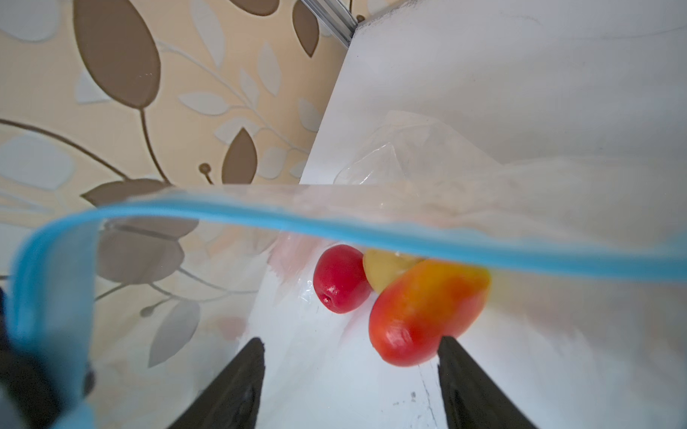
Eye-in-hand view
Measured from the camera, the spot at 507,374 is 6.7 inches away.
Measured from the camera, the spot at 644,68 is 6.3 inches away.
Measured from the camera, the spot at 314,180 is 16.5 inches away.
Measured from the camera, the spot at 484,114 is 9.2 inches away.
Measured from the camera, the spot at 212,37 is 15.7 inches away.
Measured from the camera, the spot at 147,143 is 14.8 inches away.
